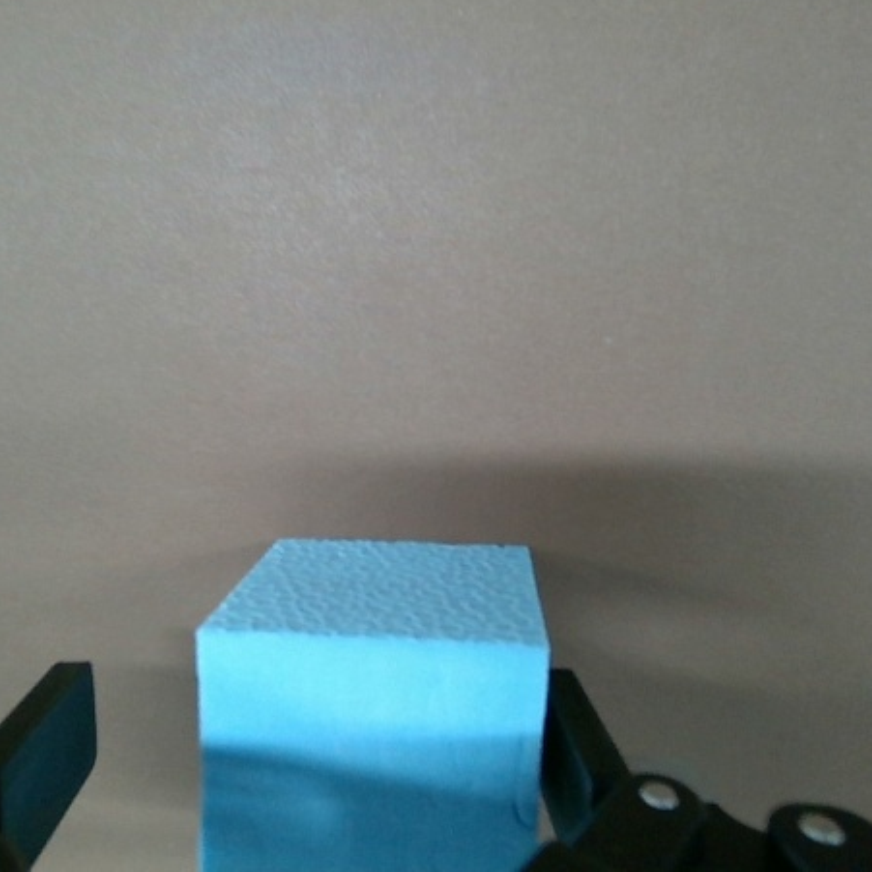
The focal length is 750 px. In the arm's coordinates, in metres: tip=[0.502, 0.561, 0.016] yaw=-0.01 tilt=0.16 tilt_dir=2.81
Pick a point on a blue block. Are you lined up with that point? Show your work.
Blue block: at (372, 673)
Where the gripper would land: (321, 683)
Offset right in the picture ~ 0.017 m
Offset up in the picture ~ 0.018 m
Picture right, in the arm's axes = (cos(yaw), sin(yaw)) = (cos(-0.01), sin(-0.01)) = (1.000, -0.010)
Picture up, in the arm's axes = (-sin(yaw), cos(yaw)) = (0.010, 1.000)
Move = offset right * picture right + offset up * picture up = 0.017 * (1.000, -0.010) + 0.018 * (0.010, 1.000) = (0.017, 0.018) m
New position = tip + move = (0.502, 0.561) + (0.017, 0.018) = (0.519, 0.579) m
Length of the move = sqrt(0.017**2 + 0.018**2) = 0.025 m
Lined up (within 0.02 m)? 0.025 >= 0.02, so no
